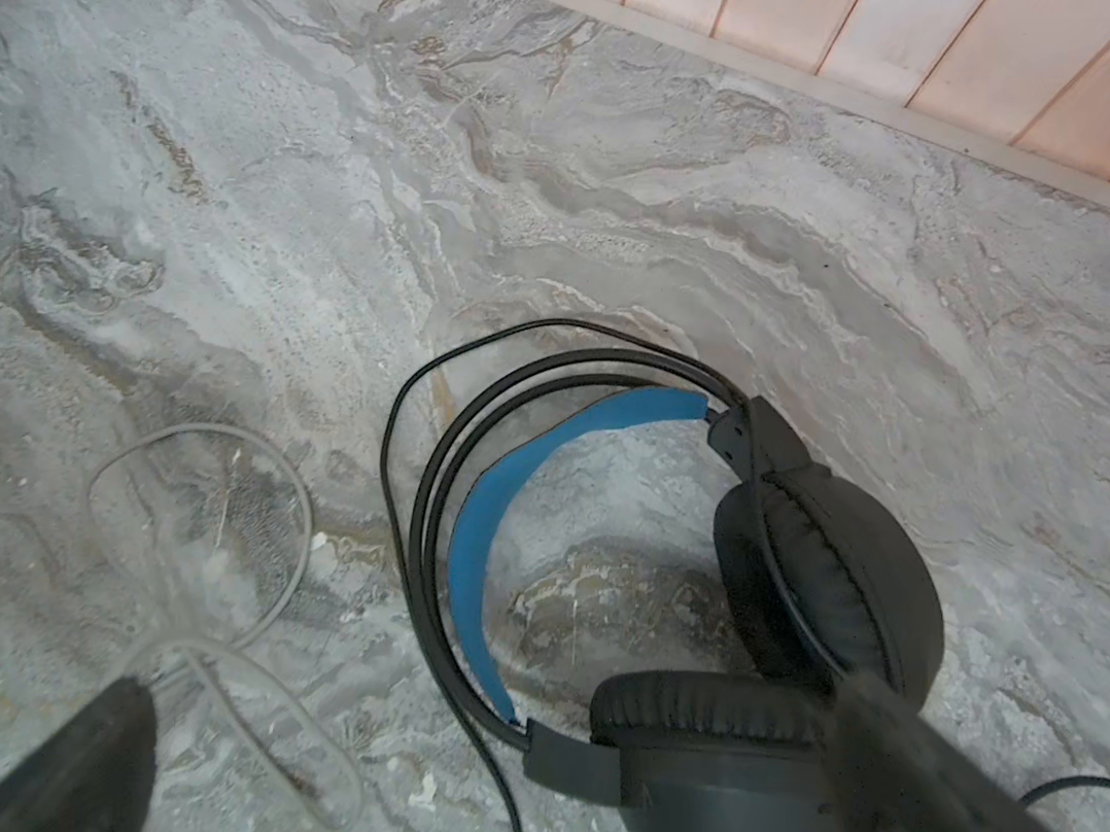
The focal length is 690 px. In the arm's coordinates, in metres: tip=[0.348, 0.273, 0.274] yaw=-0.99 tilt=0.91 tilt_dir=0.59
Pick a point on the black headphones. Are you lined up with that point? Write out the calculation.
Black headphones: pixel (704, 764)
Spot straight below the gripper: (491, 685)
Error right in the image: about 0.073 m
Error up in the image: about -0.023 m
Image right, in the arm's axes = (cos(yaw), sin(yaw)) = (cos(-0.99), sin(-0.99)) = (0.549, -0.836)
Image up, in the arm's axes = (-sin(yaw), cos(yaw)) = (0.836, 0.549)
Move = error right * image right + error up * image up = 0.073 * (0.549, -0.836) + (-0.023) * (0.836, 0.549) = (0.021, -0.074) m
Target = tip + move = (0.348, 0.273) + (0.021, -0.074) = (0.369, 0.199) m
Distance to move = sqrt(0.021^2 + (-0.074)^2) = 0.077 m
Lined up (within 0.02 m)? 0.077 >= 0.02, so no
